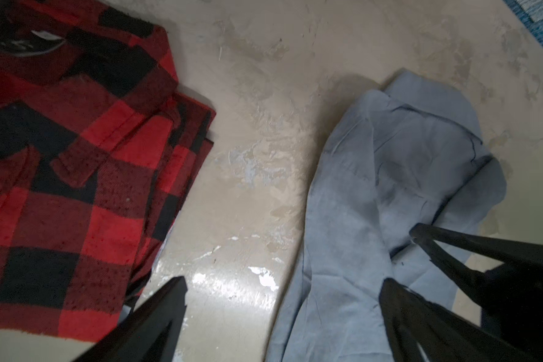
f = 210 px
**With x growing to the right, is centre_x minus the red-and-black plaid shirt at (x=105, y=145)'s x greater than zero?**
yes

**Hit the red-and-black plaid shirt at (x=105, y=145) from its left side, as seen in the image: would it move toward the picture's middle?**
yes

